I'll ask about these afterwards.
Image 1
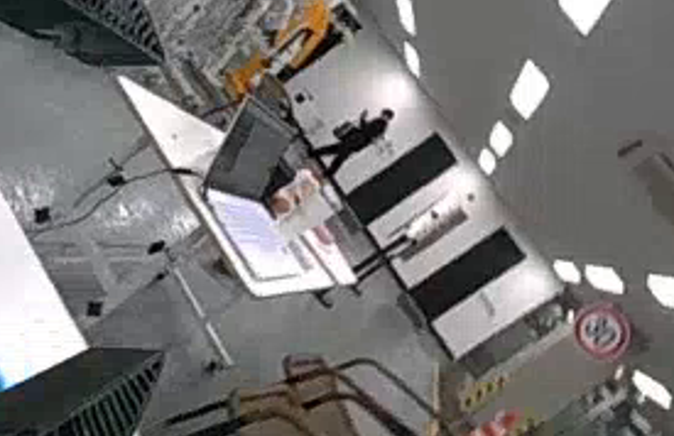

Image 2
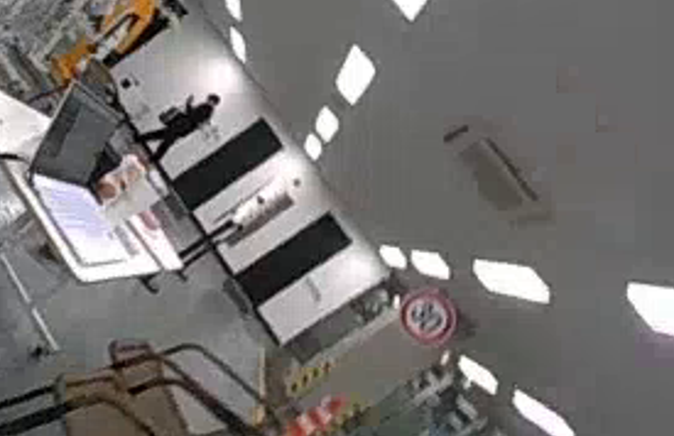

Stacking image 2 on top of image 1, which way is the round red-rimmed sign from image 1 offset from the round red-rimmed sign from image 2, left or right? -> right
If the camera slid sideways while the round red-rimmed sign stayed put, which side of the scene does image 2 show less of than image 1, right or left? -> left
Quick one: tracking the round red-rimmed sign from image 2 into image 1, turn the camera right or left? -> right
